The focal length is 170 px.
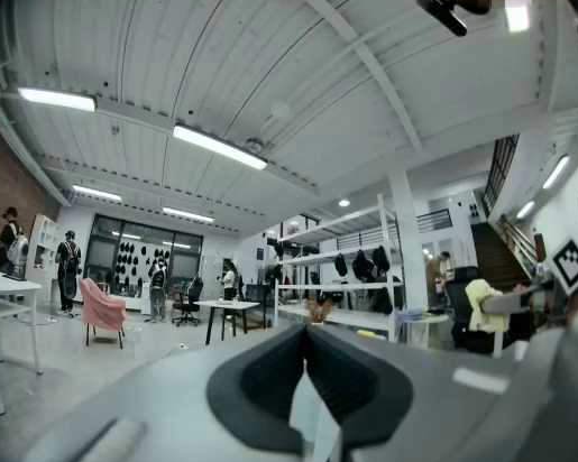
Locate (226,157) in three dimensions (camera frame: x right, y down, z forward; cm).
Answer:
(-99.8, -116.5, 250.3)

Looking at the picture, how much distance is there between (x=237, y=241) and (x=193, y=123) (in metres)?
3.801

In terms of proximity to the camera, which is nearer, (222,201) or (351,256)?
(351,256)

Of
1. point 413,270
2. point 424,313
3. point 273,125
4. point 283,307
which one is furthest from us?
point 283,307

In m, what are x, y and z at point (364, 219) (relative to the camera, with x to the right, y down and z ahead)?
(0.987, -0.162, 2.096)

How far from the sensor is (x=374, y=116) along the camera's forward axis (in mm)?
1693

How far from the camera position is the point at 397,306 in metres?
1.890

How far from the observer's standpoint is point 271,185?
3285 millimetres

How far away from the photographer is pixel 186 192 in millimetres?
3416

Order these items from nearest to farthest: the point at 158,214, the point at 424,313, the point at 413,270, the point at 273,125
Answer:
the point at 424,313, the point at 413,270, the point at 273,125, the point at 158,214

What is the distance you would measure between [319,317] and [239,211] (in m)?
3.644

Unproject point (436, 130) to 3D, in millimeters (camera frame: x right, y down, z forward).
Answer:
(1984, -1422, 1652)

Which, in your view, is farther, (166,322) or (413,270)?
(166,322)

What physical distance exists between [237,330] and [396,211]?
12.231 ft

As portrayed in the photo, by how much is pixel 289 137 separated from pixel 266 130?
0.314m

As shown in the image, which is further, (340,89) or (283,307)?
(283,307)

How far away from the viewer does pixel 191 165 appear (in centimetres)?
263.0

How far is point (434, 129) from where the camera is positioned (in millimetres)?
1641

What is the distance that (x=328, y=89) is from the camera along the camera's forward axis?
1460 mm

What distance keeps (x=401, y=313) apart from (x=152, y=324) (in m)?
4.369

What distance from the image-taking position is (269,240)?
540.4 centimetres

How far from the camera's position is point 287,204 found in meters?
4.041

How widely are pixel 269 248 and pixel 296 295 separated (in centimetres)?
301.0
